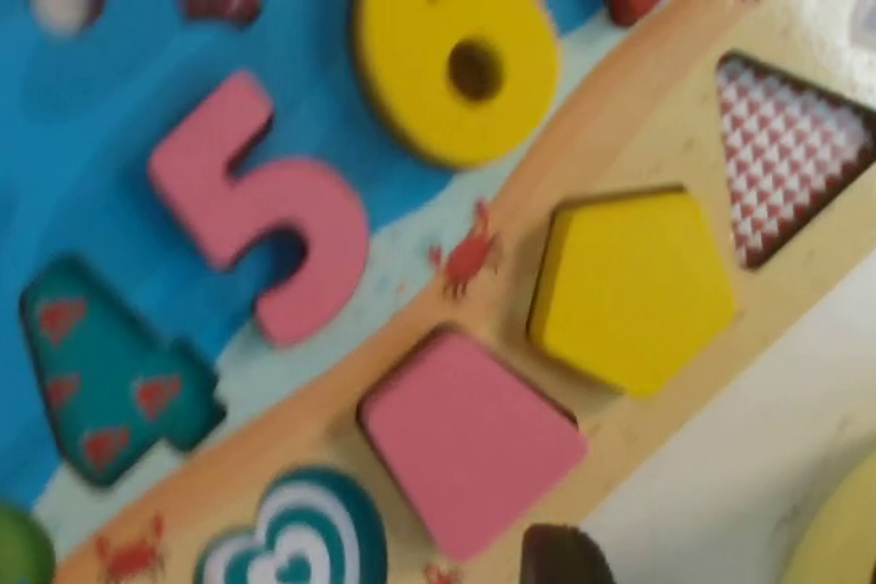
Question: would the yellow pentagon seen at column 632, row 288 be more than 46mm across
Answer: no

